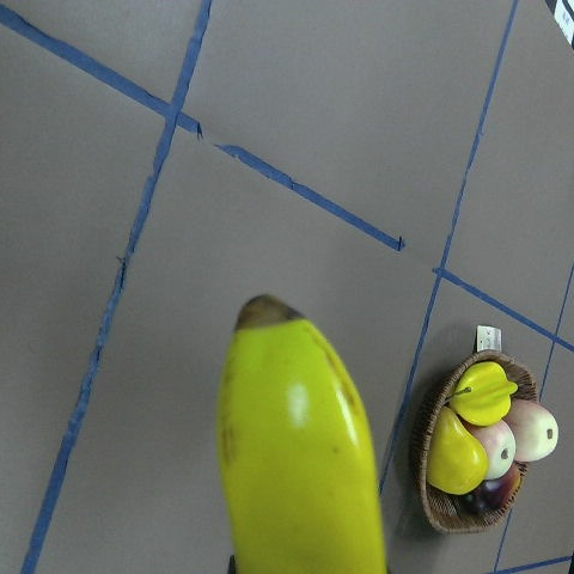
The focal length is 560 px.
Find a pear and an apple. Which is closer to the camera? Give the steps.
Pear: pixel (458, 465), depth ≈ 61.5 cm
Apple: pixel (533, 425), depth ≈ 75.1 cm
Depths: 61.5 < 75.1
Closer to the camera: pear
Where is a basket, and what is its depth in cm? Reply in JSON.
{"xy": [443, 508], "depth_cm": 69.5}
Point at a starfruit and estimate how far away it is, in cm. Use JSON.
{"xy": [482, 394], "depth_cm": 65.3}
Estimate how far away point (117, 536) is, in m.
0.414
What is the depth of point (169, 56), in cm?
38.5
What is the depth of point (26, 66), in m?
0.325
